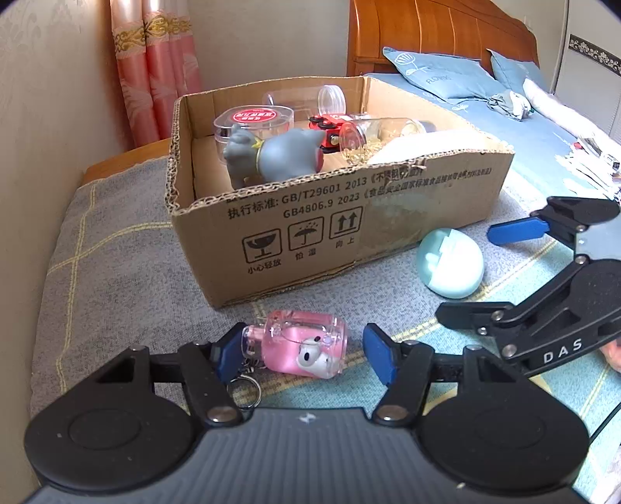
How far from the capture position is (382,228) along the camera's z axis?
0.579 ft

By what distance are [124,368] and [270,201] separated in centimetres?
9.2

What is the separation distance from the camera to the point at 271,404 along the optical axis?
0.14 meters

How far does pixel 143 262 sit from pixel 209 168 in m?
0.11

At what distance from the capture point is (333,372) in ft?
0.41

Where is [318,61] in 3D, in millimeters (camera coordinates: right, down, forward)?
(53, -960, 1161)

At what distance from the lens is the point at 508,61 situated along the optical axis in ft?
3.74

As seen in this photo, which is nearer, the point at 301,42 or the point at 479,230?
the point at 479,230

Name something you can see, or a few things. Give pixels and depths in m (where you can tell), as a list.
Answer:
- pink clear bottle-shaped keychain (303,346)
- grey checked blanket (117,252): 0.198 m
- box (311,239): 0.158 m

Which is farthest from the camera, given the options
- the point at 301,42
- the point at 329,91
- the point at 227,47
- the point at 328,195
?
the point at 301,42

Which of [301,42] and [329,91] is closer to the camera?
[329,91]

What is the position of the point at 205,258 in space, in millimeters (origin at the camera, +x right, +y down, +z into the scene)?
(-50, -1, 137)

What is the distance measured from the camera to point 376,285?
7.39 inches

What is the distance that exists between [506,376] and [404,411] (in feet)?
0.13

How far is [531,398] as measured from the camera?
0.05 meters

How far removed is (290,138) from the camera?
201mm

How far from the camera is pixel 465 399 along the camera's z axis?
0.194ft

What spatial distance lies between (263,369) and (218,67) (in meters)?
1.31
